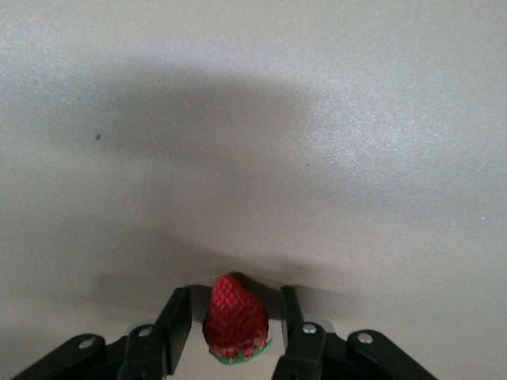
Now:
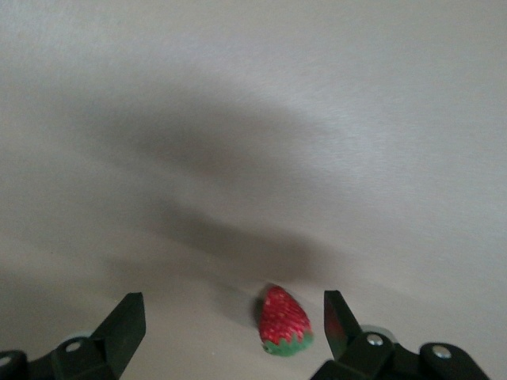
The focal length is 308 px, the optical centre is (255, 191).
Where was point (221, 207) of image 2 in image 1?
[440, 335]
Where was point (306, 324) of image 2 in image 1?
moved
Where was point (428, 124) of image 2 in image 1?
out of view
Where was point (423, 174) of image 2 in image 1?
out of view
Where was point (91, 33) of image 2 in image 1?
[280, 181]
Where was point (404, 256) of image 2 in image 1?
out of view
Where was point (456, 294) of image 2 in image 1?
out of view
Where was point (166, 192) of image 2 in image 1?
[377, 330]
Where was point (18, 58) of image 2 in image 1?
[199, 221]
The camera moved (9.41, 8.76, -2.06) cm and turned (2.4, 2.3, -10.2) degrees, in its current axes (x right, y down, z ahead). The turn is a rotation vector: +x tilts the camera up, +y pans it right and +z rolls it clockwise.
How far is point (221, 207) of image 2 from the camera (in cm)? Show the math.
Match in image 1: (440, 335)
Lens distortion: small
With the camera's turn undone = (440, 335) rotated by (-2.4, -2.3, 10.2) degrees = (398, 377)
Parallax in x = 398 − 221 = 177 px
Pixels from centre = 398 − 255 = 143 px
Depth = (focal length × move right − pixels from centre × move ahead) ÷ parallax = (308 × 9.41 − 143 × (-2.06)) ÷ 177 = (2898.28 − (-294.58)) ÷ 177 = 3192.86 ÷ 177 = 18.0 cm
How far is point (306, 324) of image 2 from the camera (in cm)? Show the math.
Match in image 1: it moved, so can't triangulate
Depth by eye ≈ 17.2 cm
